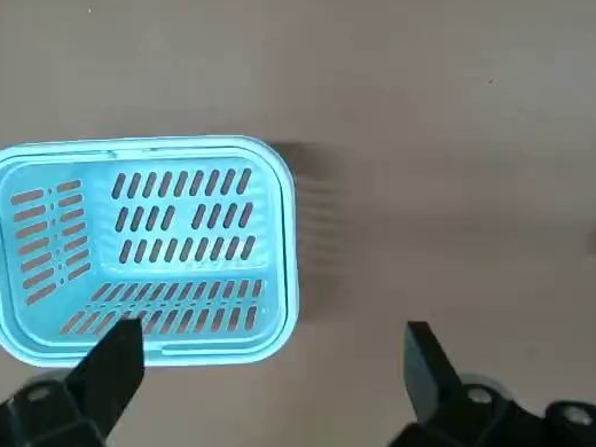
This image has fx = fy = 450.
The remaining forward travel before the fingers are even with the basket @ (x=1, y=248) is 293 mm.
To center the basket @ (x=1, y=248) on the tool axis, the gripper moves 307 mm left and 54 mm down.
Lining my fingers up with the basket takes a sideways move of 307 mm left.
